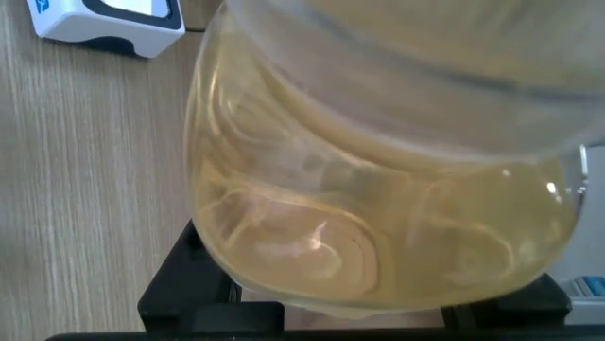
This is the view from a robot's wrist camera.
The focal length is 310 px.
Tell me which of the spot at (178, 73) and the spot at (36, 34) sits nearer to the lens.

the spot at (36, 34)

Camera-to-spot at (31, 24) range?

about 0.246 m

How much distance lies between the spot at (31, 24) and the spot at (36, 34), point to point?

about 0.008 m

